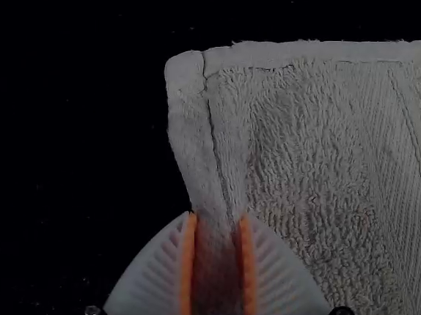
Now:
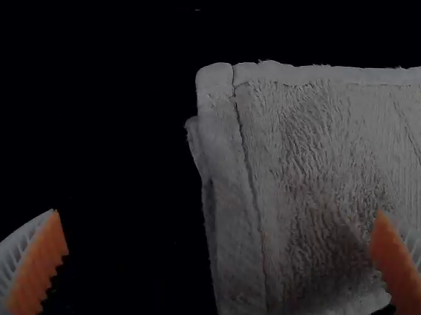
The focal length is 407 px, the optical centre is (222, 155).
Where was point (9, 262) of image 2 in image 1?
on the gripper
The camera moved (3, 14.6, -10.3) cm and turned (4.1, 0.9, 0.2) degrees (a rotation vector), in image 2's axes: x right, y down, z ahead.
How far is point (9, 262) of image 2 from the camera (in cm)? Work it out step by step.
In image 1: it moves with the camera, so can't triangulate
Depth by eye ≈ 9.2 cm
